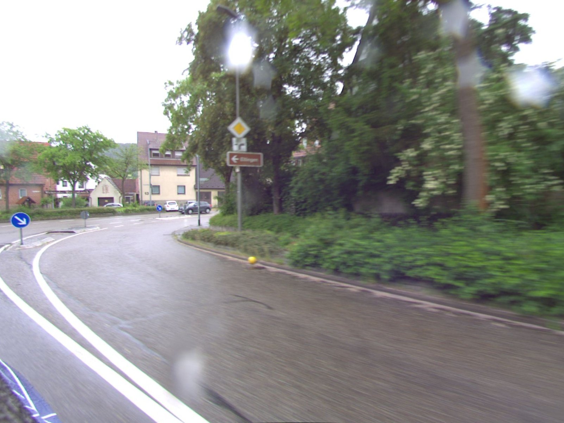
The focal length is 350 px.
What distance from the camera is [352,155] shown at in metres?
10.1

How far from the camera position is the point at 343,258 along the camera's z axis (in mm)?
6873

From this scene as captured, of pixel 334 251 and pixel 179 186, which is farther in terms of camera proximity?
pixel 179 186

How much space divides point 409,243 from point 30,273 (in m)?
8.95

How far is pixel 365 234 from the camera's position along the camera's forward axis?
739 cm

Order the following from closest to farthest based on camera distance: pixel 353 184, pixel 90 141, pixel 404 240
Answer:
pixel 404 240 → pixel 353 184 → pixel 90 141

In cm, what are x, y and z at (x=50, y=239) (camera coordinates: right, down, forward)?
(-1110, 129, 1753)

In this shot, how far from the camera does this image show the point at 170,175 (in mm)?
55876

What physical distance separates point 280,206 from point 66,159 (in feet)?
96.8

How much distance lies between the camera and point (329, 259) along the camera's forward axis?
7476mm

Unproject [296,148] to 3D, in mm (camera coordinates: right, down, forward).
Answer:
(688, -2718, 15554)

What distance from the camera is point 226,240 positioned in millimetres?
11847

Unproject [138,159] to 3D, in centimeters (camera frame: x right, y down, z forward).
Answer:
(-1769, -625, 4453)

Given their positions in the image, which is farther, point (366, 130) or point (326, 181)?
point (326, 181)

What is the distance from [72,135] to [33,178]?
8.77 meters

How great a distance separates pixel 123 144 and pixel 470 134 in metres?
44.6

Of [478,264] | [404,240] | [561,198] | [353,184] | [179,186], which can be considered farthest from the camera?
[179,186]

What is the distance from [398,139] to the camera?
30.6 ft

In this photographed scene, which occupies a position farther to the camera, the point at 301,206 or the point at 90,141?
the point at 90,141

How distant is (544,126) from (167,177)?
54213 millimetres

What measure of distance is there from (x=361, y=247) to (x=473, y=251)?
211cm

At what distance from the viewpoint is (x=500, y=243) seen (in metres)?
5.17

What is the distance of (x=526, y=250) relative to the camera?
16.0 feet
